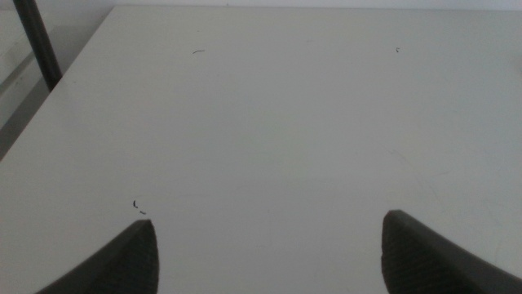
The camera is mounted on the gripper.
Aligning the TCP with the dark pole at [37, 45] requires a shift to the left.
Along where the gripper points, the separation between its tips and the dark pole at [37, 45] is 11 in.
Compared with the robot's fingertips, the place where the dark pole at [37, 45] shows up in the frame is higher.
